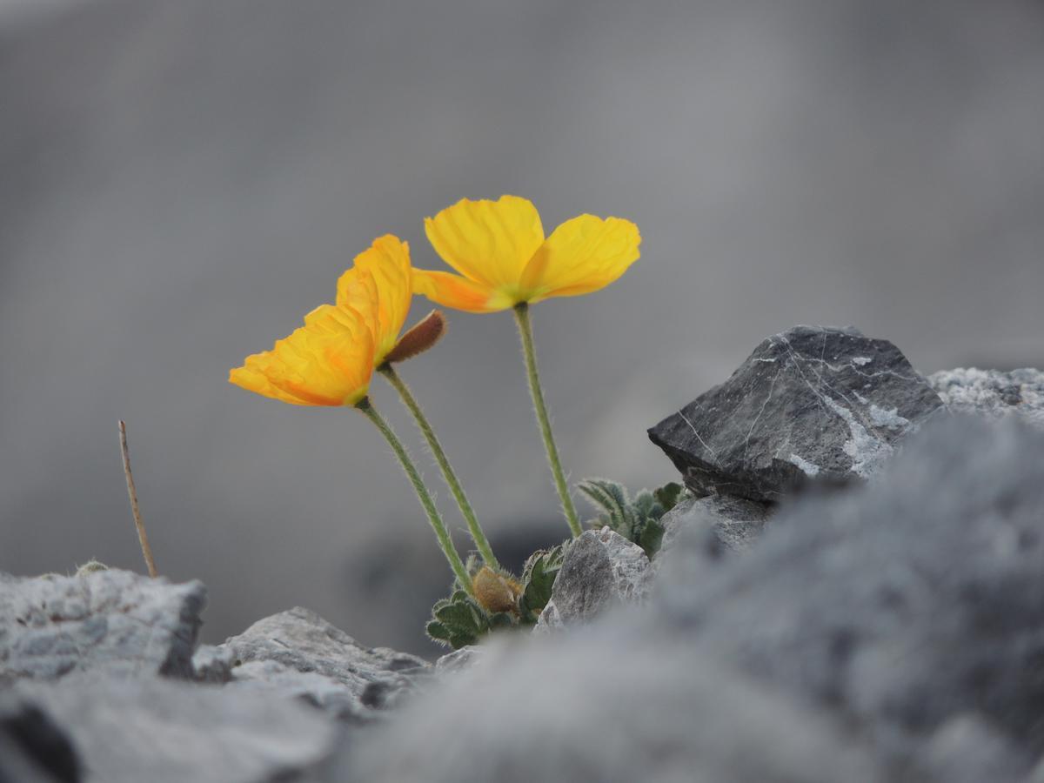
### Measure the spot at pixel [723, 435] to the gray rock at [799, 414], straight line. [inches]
around 0.5 inches

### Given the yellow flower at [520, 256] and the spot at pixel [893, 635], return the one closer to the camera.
the spot at pixel [893, 635]

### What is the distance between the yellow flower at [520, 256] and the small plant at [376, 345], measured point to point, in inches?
around 1.2 inches

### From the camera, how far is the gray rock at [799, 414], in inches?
around 9.6 inches

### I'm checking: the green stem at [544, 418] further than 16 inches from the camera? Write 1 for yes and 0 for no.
0

